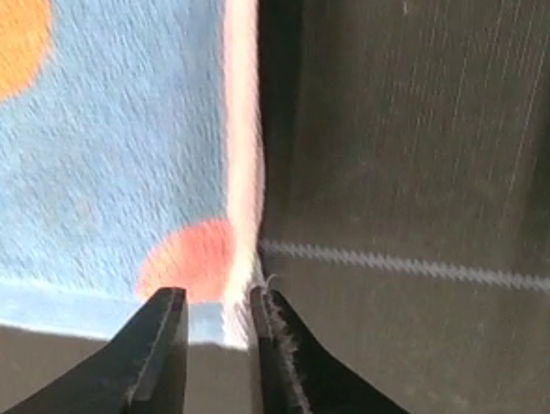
What's the z-distance of the point at (386, 13) from the camera? [m] Number only. -> 0.145
Based on this photo, what's the distance between the point at (452, 166) and the point at (465, 250)? [m] Number only. -> 0.021
Need to know if the point at (452, 166) is further from the camera than the point at (41, 357). -> No.
If I'm looking through this camera, how far away is the point at (206, 40)? [m] Number only. -> 0.148
camera to the point at (103, 263) distance pls
[m] Number only. -> 0.178
